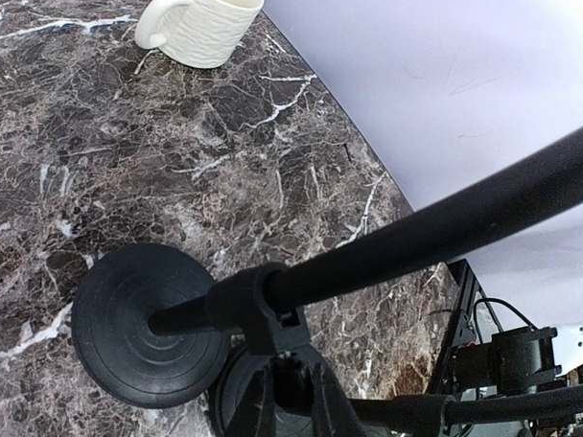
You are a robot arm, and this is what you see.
Expressed in the hand's own frame, the displacement to the stem at (290, 378) is 1 mm to the left, 10 mm up and 6 mm back.
In the gripper's forward direction, the gap from the tips to the clip at (261, 309) measures 5 mm.
The TCP must translate sideways to align with the clip at (261, 309), by 9 mm to the left.
